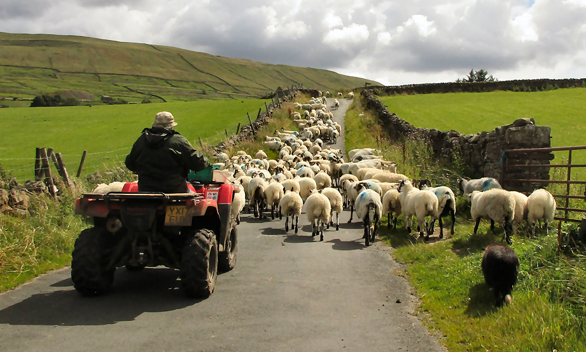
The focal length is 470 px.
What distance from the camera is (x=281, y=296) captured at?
6.93 metres

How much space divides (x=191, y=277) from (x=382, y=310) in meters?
2.66

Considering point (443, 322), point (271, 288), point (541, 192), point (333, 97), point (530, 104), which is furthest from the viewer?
point (333, 97)

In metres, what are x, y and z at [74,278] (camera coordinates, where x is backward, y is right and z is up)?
(-6.52, -3.05, -1.43)

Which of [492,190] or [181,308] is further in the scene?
[492,190]

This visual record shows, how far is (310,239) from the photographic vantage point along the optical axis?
37.1 feet

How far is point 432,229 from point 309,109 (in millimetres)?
33101

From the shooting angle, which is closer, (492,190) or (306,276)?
(306,276)

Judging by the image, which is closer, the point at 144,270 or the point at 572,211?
the point at 144,270

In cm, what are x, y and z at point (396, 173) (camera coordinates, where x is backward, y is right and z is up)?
(-1729, 384, 11)

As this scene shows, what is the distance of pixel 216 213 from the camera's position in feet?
23.3

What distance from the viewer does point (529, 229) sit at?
9.67 metres

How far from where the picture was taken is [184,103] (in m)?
59.8

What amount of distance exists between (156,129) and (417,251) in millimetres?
5716

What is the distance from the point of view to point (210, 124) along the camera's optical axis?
43081 millimetres

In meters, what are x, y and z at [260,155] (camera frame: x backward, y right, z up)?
(-25.44, -1.77, 1.13)

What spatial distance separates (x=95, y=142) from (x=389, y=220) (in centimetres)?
3106

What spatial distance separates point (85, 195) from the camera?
21.8 feet

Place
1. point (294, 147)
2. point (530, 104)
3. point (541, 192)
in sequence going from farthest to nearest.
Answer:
point (530, 104) → point (294, 147) → point (541, 192)

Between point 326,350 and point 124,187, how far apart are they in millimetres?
5022

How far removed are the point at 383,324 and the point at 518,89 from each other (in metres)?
47.2

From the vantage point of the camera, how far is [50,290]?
286 inches

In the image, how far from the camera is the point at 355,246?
10517 mm
